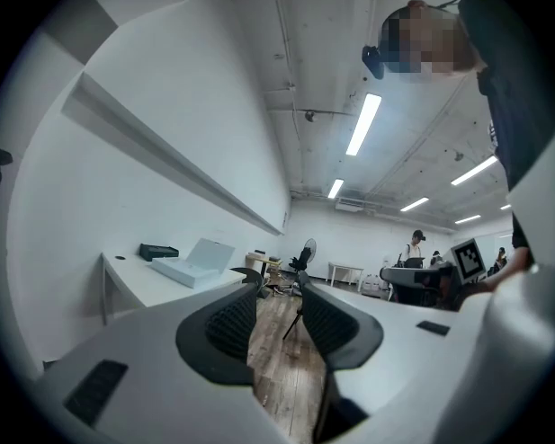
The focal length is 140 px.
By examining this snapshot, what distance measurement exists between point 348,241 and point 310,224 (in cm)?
160.6

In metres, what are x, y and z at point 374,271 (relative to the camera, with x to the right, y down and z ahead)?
(3.699, 1.928, 4.356)

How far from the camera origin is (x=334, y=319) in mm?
63

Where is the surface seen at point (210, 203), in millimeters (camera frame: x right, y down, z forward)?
(-703, -193, 1346)

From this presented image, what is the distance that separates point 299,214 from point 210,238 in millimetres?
4269

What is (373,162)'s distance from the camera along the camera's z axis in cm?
275.2

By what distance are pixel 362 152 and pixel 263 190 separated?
7.975 ft

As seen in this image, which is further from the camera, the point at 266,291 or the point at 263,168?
the point at 266,291

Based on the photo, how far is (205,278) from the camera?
646mm

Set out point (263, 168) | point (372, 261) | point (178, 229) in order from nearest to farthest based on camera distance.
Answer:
point (178, 229)
point (263, 168)
point (372, 261)

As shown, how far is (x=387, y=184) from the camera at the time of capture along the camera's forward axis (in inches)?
135.99

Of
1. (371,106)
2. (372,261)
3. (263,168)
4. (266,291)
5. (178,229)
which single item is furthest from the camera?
(372,261)

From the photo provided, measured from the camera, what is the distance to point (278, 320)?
165.3 centimetres

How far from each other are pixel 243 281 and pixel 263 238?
5.388 ft

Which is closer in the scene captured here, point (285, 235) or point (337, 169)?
point (337, 169)

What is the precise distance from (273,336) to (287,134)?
3237 mm

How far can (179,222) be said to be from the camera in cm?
99.5

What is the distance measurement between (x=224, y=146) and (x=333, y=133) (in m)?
2.237

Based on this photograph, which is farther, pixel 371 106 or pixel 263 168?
pixel 263 168

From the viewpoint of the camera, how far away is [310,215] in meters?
5.261

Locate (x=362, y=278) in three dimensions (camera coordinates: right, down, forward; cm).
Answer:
(319.6, 213.0, 438.6)

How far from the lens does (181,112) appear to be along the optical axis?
61.9 cm

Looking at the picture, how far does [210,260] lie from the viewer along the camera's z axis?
902mm
